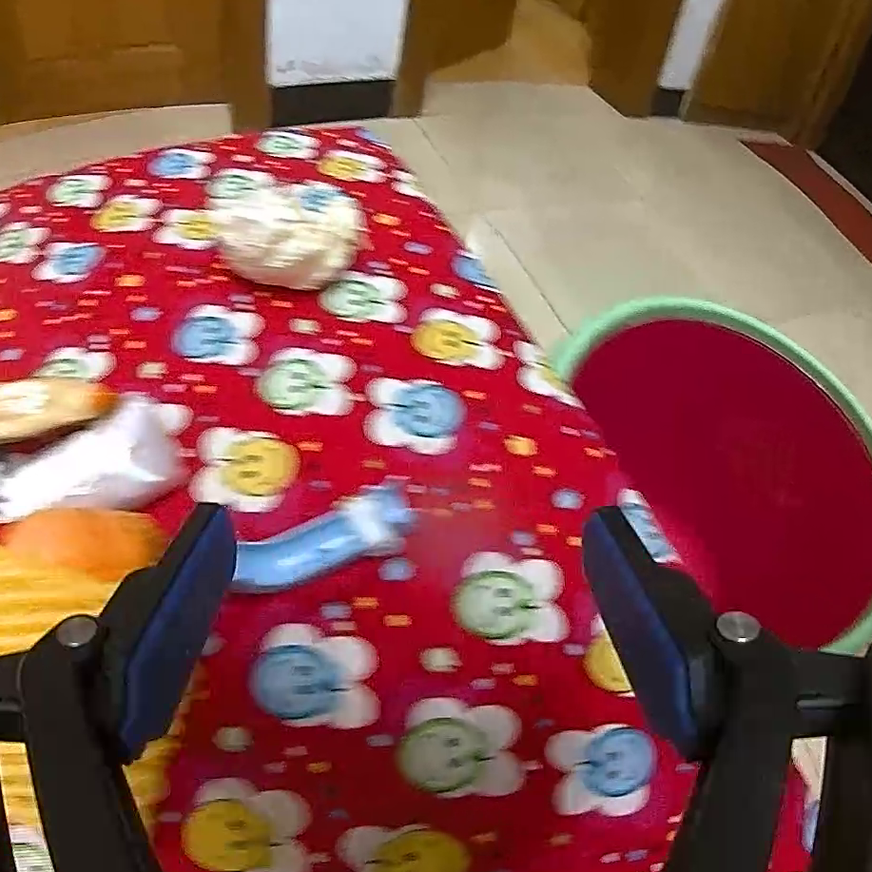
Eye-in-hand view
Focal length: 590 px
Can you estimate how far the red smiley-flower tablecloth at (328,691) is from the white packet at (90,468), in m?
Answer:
0.11 m.
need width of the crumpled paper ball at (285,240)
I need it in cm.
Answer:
5 cm.
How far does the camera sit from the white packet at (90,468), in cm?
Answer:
18 cm.
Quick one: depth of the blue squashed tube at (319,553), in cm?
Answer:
19 cm.
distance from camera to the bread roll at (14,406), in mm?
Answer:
179 mm.
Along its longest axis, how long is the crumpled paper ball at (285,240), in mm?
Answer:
70 mm.
